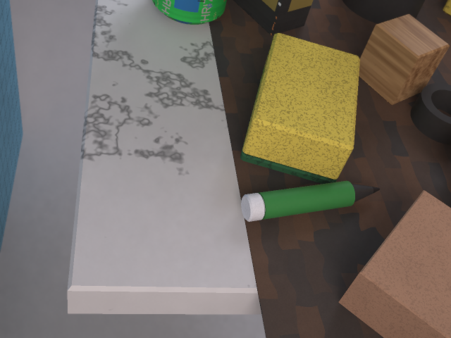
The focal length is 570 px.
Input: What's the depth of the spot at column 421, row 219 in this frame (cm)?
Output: 32
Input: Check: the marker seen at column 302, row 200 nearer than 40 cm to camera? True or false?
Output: true
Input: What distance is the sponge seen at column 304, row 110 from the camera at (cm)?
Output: 36
